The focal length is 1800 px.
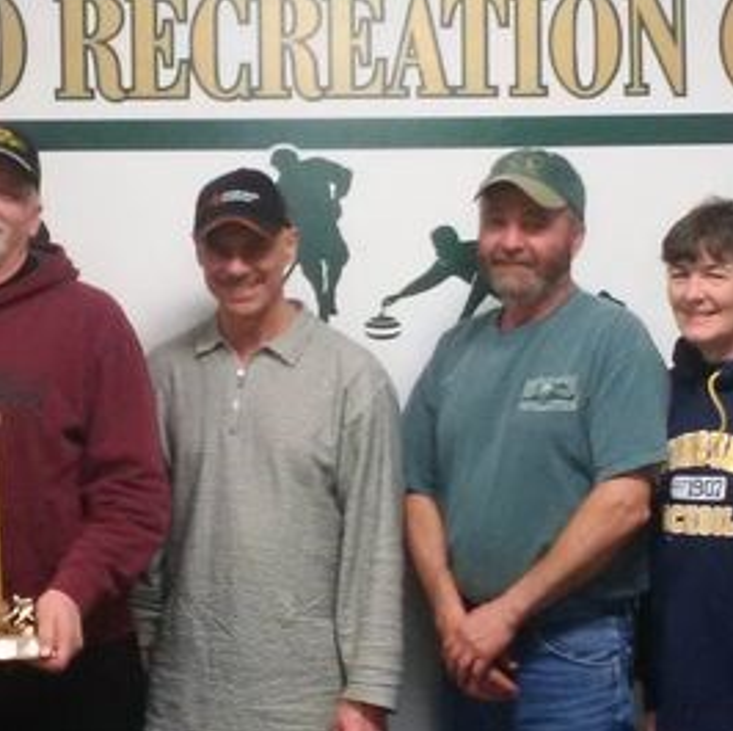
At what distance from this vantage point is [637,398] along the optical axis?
267 cm

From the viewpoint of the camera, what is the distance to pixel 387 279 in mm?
3072

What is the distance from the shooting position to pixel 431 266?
307cm

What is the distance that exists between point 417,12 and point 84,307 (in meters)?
0.81

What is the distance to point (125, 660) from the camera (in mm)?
2715

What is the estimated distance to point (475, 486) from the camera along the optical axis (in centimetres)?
275

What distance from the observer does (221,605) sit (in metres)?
2.76

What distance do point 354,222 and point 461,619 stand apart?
728mm

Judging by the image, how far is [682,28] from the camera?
3096 millimetres

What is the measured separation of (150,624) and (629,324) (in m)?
0.88

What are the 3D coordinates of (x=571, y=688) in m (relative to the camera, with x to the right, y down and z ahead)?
(0.31, 0.48, 2.72)

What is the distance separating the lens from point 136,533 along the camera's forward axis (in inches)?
103

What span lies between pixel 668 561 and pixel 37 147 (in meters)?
1.24

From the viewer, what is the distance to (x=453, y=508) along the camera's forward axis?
2.79m

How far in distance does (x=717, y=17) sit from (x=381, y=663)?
49.2 inches

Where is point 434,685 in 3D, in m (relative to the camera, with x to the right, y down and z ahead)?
(0.11, 0.54, 3.07)

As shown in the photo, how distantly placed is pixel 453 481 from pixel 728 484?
0.42m

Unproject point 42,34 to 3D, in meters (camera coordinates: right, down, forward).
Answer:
(-0.55, -0.56, 3.02)
